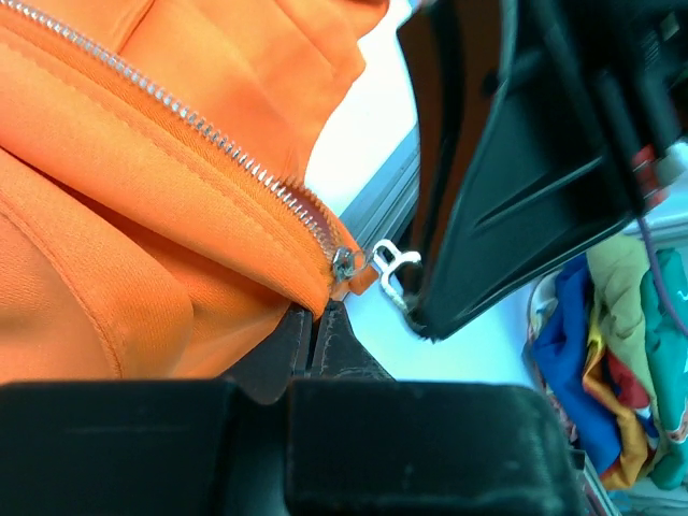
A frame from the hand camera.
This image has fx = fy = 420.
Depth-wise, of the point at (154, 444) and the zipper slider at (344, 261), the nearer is the point at (154, 444).
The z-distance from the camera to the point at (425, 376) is seventeen inches.
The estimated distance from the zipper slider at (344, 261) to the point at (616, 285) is twenty-two inches.
